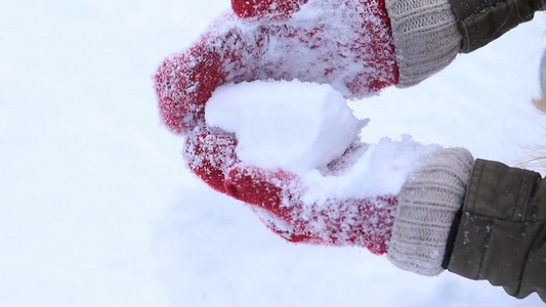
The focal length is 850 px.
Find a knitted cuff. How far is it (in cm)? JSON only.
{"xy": [429, 211], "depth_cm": 58.7}
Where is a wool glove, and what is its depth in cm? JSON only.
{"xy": [345, 218], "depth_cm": 61.7}
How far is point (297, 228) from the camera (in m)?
0.630
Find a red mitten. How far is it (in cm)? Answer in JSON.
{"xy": [290, 196], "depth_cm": 62.1}
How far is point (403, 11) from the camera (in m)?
0.657
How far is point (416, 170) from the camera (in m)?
0.610
